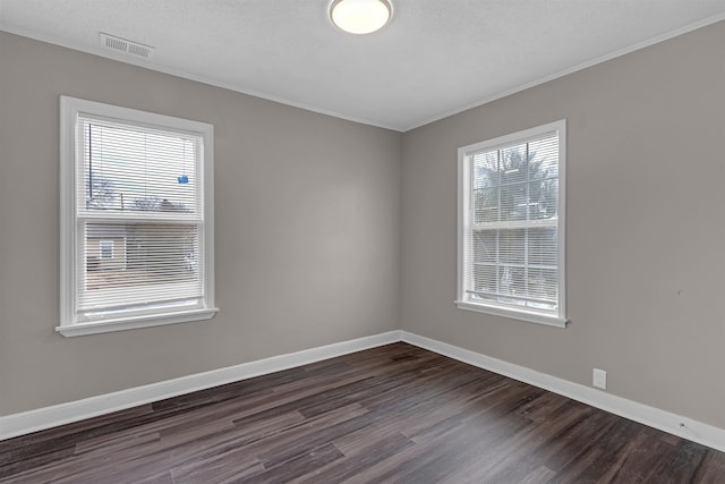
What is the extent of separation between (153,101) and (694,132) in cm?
386

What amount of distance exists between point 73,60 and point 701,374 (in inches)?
186

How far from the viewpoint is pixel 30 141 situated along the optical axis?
7.89 ft

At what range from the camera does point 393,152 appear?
14.6ft

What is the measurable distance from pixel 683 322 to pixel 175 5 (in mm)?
3757

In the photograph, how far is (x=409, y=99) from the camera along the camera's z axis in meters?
3.52

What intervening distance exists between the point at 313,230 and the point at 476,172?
181 cm

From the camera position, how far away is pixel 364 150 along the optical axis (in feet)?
13.7

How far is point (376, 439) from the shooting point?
233cm

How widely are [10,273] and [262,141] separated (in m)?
2.07

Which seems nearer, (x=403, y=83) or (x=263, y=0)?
(x=263, y=0)

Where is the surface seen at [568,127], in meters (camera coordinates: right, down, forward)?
(1.68, -0.93, 2.92)

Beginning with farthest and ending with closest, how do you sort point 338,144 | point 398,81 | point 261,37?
point 338,144, point 398,81, point 261,37

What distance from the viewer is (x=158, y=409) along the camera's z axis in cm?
270

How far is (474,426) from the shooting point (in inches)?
97.3

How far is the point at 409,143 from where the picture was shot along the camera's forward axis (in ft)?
14.5

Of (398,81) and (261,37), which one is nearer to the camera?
(261,37)

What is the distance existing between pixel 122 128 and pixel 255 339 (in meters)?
2.07

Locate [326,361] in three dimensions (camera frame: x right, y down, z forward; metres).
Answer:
(-0.38, 1.25, 3.77)

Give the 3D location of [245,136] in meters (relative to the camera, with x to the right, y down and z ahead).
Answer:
(-1.08, -0.97, 3.29)

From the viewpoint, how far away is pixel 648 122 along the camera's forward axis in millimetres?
2504

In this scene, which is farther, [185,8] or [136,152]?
[136,152]

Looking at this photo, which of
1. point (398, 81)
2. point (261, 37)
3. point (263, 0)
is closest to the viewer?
point (263, 0)
